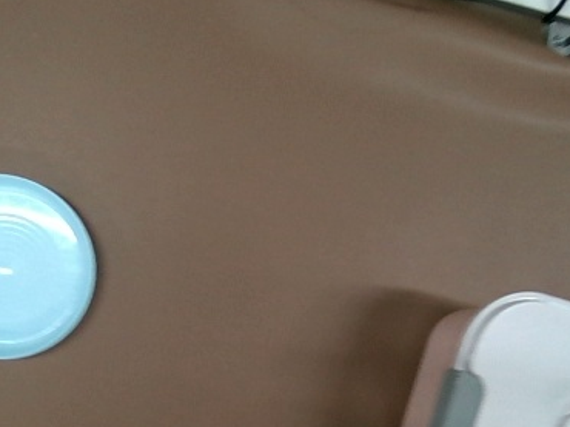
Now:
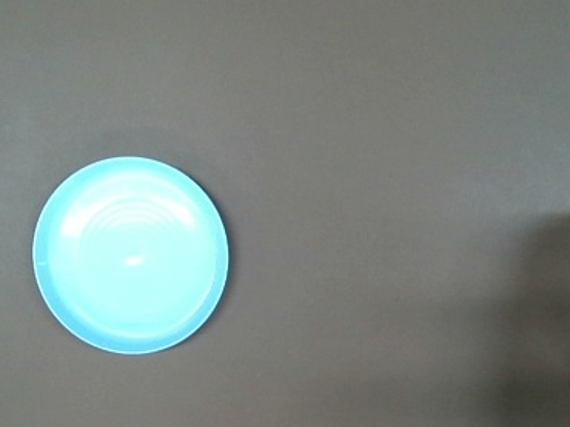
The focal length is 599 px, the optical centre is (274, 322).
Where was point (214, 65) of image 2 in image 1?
[107, 107]
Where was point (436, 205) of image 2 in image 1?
[289, 264]
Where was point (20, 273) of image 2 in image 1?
out of view
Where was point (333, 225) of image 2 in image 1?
[195, 268]
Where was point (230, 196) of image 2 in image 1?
[104, 226]
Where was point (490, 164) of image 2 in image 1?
[339, 236]
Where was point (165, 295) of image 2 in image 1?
[28, 307]
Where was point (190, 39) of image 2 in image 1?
[87, 79]
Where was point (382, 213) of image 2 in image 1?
[240, 264]
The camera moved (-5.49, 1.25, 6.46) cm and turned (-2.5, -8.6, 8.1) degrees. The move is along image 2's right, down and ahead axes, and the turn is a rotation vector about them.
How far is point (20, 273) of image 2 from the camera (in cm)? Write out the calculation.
In image 1: out of view, so can't triangulate
Depth ≈ 58.3 cm
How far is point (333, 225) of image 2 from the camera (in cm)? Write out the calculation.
In image 1: (195, 268)
Lens distortion: small
Corrected for the turn = (195, 268) rotated by (2.5, 8.6, -8.1) degrees = (276, 248)
Parallax in x = 276 − 333 = -57 px
Pixels from centre = 276 − 274 = 2 px
Depth = (focal length × move right − pixels from centre × move ahead) / parallax = (599 × (-5.49) − 2 × 6.46) / (-57) = (-3288.51 − 12.92) / (-57) = -3301.43 / (-57) = 57.9 cm
